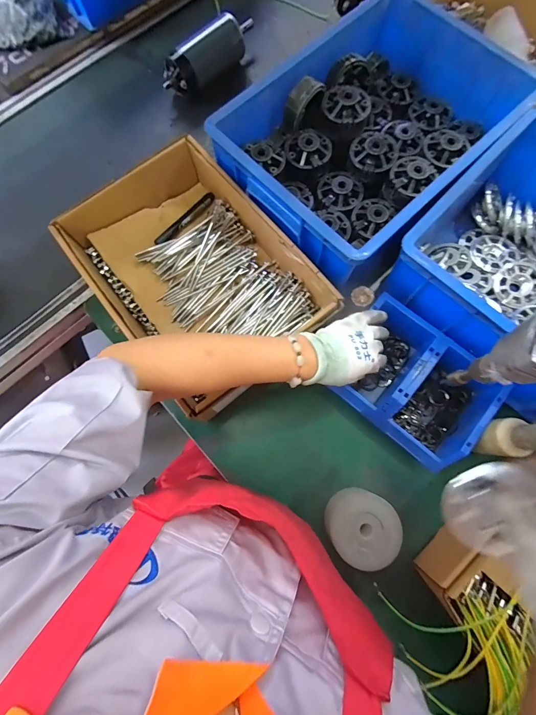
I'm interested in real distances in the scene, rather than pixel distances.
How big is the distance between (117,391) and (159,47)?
0.826 metres

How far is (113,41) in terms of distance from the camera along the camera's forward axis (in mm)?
734

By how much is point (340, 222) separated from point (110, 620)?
0.523 meters

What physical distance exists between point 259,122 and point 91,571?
1.946ft

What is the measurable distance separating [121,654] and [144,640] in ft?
0.038

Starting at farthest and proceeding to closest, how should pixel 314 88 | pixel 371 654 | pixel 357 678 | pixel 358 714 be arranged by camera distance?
1. pixel 314 88
2. pixel 371 654
3. pixel 357 678
4. pixel 358 714

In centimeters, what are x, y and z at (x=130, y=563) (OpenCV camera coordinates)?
(-8.8, 13.2, 21.2)

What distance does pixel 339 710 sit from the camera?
20.3 centimetres

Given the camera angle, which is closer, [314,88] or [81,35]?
[314,88]

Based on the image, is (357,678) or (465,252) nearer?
(357,678)

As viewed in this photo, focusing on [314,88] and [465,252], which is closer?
[314,88]

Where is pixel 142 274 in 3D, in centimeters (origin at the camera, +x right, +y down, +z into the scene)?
(-19.9, -13.2, 52.4)

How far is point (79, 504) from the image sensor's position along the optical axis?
224 millimetres

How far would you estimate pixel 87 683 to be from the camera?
6.01 inches

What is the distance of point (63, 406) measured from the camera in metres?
0.256

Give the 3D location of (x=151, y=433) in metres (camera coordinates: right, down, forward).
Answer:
(-0.393, 0.257, 1.114)

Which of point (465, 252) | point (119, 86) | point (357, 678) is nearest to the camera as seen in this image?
point (357, 678)

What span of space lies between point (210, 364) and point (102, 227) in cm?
36.5

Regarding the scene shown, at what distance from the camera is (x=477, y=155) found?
1.437ft

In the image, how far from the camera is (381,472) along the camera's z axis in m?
0.514

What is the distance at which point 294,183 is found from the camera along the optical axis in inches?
20.71

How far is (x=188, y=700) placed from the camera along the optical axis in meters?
0.158

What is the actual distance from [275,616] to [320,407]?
0.305 m
